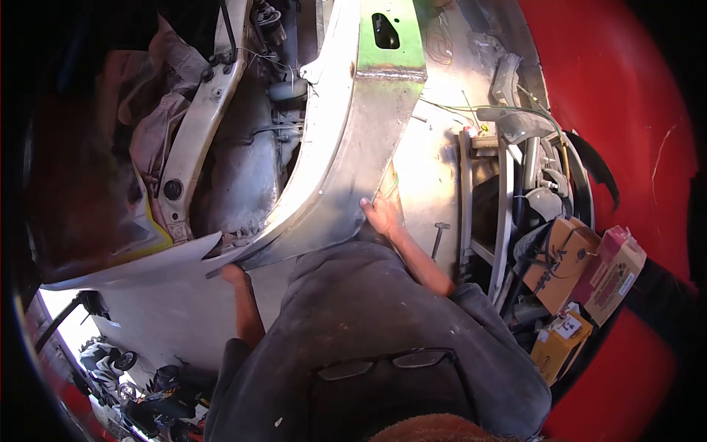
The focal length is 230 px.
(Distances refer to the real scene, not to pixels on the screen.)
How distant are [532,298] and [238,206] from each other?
135.0 centimetres

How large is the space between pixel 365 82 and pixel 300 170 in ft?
0.940

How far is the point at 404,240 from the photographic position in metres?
0.577

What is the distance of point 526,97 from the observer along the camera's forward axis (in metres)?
1.237

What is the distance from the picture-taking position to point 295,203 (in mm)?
515

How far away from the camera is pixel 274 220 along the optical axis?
50.7 cm

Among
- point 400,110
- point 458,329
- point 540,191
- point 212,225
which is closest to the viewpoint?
point 458,329

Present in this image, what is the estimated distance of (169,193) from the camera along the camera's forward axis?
26.7 cm

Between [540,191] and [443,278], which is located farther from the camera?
[540,191]

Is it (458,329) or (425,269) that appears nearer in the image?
(458,329)

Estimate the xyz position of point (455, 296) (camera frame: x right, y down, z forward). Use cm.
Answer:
(19.1, 13.2, 40.9)

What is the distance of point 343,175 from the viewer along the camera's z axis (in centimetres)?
56.2

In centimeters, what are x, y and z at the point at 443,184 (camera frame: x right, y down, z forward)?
(59.8, -32.0, 150.5)

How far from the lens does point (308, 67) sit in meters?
0.393

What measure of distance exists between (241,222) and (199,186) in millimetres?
145

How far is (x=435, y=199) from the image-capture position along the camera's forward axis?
5.079 ft

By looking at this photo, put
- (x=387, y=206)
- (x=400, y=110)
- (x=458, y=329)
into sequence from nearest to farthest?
(x=458, y=329)
(x=400, y=110)
(x=387, y=206)

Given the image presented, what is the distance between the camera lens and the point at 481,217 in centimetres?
155.3

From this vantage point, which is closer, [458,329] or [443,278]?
[458,329]

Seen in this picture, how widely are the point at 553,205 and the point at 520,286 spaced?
50.2 centimetres

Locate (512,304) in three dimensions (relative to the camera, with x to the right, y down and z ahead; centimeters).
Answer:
(92.7, 45.3, 109.0)

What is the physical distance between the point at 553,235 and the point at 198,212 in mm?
1356

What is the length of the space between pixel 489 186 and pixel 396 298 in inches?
65.30
